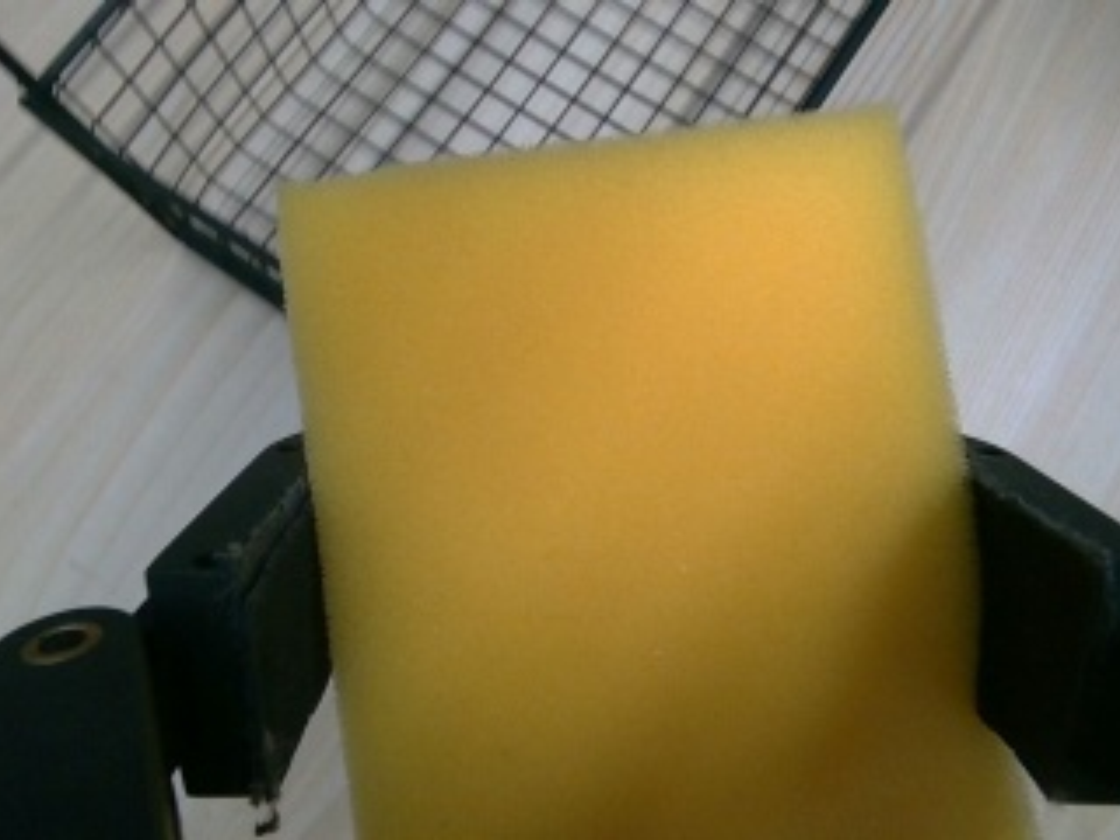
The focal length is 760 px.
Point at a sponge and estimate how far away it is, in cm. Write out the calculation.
Position in the image: (635, 449)
Edges: (323, 551), (961, 469)
Size in the image = sqrt((961 - 323)^2 + (551 - 469)^2) = 643 px
Real size: about 6.7 cm
Distance = focal length * real size / size in the image = 760 * 6.7 / 643 = 7.9 cm
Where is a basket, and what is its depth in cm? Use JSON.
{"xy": [218, 96], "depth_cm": 24.9}
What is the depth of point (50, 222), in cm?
24.0
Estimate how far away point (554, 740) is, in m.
0.075
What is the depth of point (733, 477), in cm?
7.6
